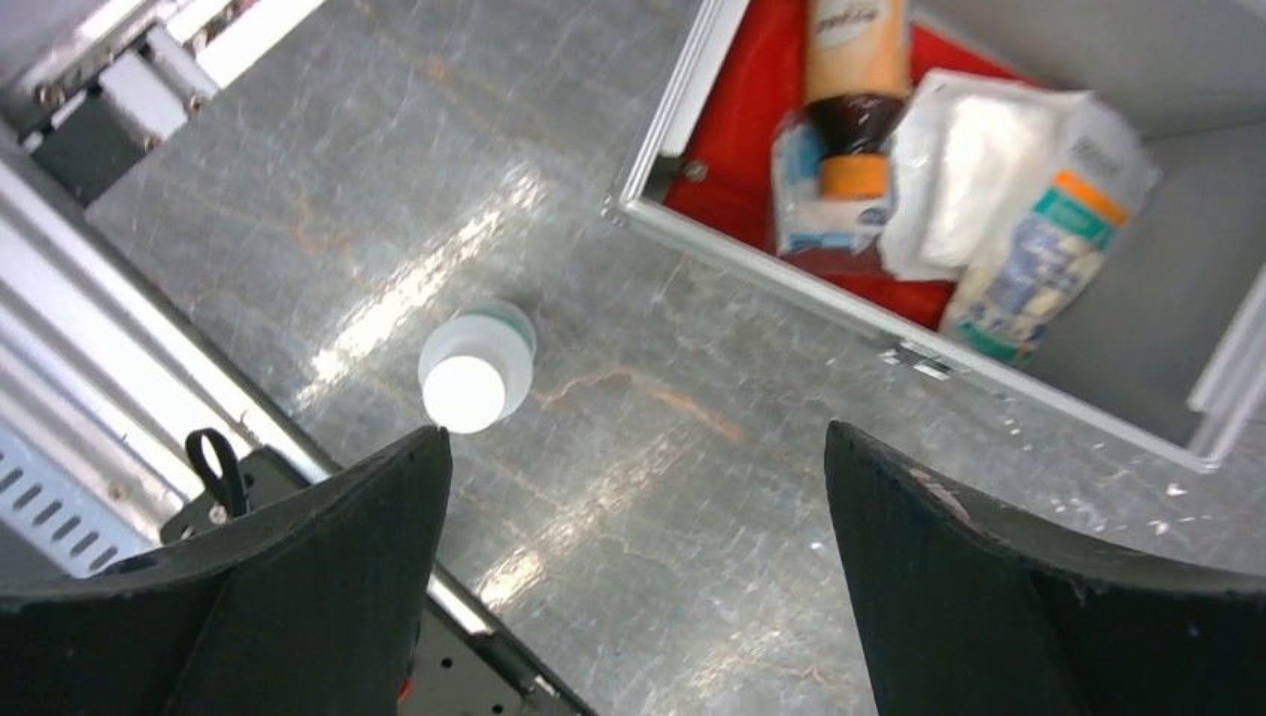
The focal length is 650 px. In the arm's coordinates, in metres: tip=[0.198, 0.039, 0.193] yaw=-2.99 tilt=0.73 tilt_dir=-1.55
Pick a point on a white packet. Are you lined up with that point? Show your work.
White packet: pixel (1035, 264)
Spot straight below the gripper: (593, 340)
Offset right in the image ~ 0.198 m
Offset up in the image ~ 0.040 m
Image right, in the arm's axes = (cos(yaw), sin(yaw)) = (cos(-2.99), sin(-2.99)) = (-0.989, -0.151)
Image up, in the arm's axes = (-sin(yaw), cos(yaw)) = (0.151, -0.989)
Move = offset right * image right + offset up * image up = 0.198 * (-0.989, -0.151) + 0.040 * (0.151, -0.989) = (-0.190, -0.069) m
Goal = tip + move = (0.198, 0.039) + (-0.190, -0.069) = (0.008, -0.030) m
Distance to move = sqrt((-0.190)**2 + (-0.069)**2) = 0.202 m
Lined up (within 0.02 m)? 0.202 >= 0.02, so no
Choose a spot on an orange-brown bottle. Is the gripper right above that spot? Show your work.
Orange-brown bottle: pixel (859, 29)
Spot straight below the gripper: (593, 340)
Offset right in the image ~ 0.107 m
Offset up in the image ~ 0.134 m
Image right, in the arm's axes = (cos(yaw), sin(yaw)) = (cos(-2.99), sin(-2.99)) = (-0.989, -0.151)
Image up, in the arm's axes = (-sin(yaw), cos(yaw)) = (0.151, -0.989)
Move = offset right * image right + offset up * image up = 0.107 * (-0.989, -0.151) + 0.134 * (0.151, -0.989) = (-0.086, -0.149) m
Goal = tip + move = (0.198, 0.039) + (-0.086, -0.149) = (0.112, -0.110) m
Distance to move = sqrt((-0.086)**2 + (-0.149)**2) = 0.172 m
Lined up (within 0.02 m)? 0.172 >= 0.02, so no
